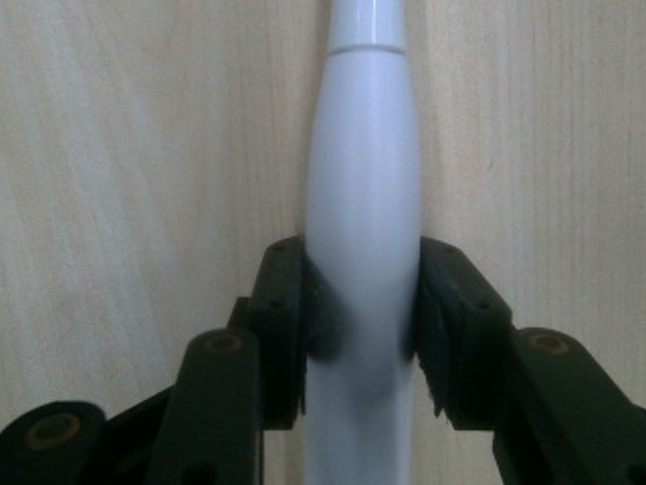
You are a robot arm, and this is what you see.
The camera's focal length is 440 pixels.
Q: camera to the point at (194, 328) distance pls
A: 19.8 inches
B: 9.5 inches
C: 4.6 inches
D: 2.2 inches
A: C: 4.6 inches
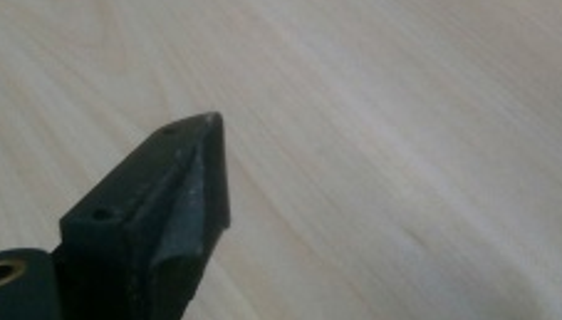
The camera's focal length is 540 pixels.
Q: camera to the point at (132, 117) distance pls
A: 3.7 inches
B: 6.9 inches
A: B: 6.9 inches
